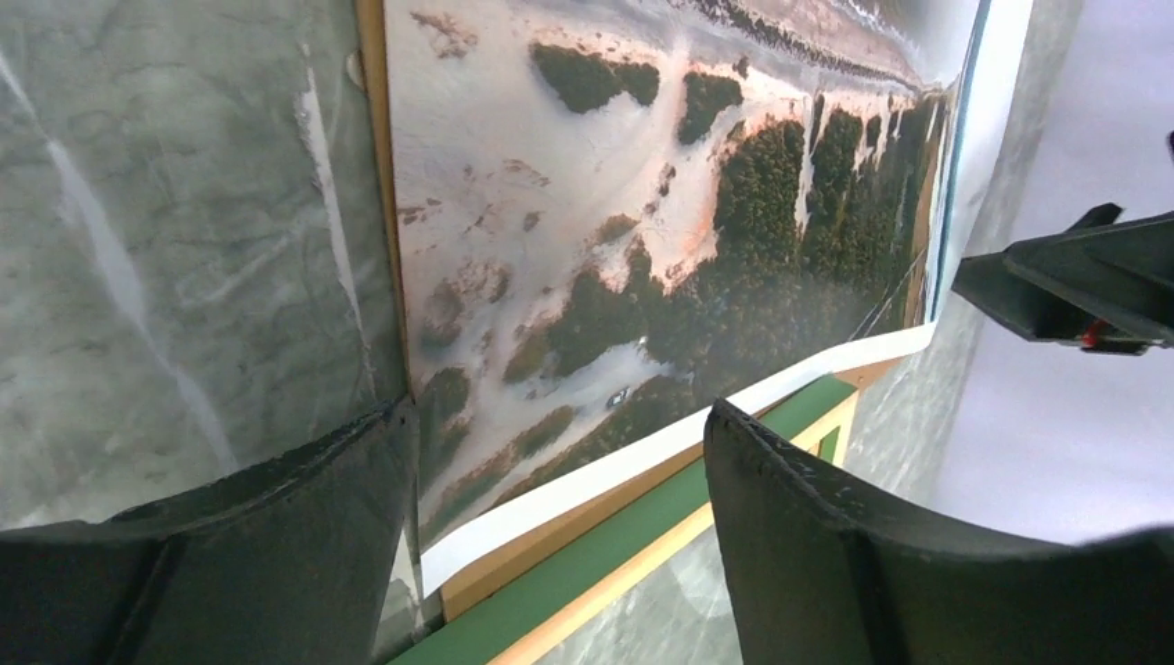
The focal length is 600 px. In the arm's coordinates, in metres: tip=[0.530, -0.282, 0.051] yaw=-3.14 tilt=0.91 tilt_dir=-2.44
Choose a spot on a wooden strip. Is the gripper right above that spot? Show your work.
Wooden strip: pixel (568, 619)
Spot straight below the gripper: (490, 371)
Gap right in the image ≈ 0.012 m
Gap up in the image ≈ -0.085 m
Image right, in the arm's axes = (cos(yaw), sin(yaw)) = (cos(-3.14), sin(-3.14)) = (-1.000, -0.002)
Image up, in the arm's axes = (-sin(yaw), cos(yaw)) = (0.002, -1.000)
Move = gap right × image right + gap up × image up = 0.012 × (-1.000, -0.002) + (-0.085) × (0.002, -1.000) = (-0.012, 0.085) m
New position = tip + move = (0.530, -0.282) + (-0.012, 0.085) = (0.518, -0.197) m
Distance to move = √((-0.012)² + 0.085²) = 0.086 m
Lined up (within 0.02 m)? 0.086 ≥ 0.02, so no
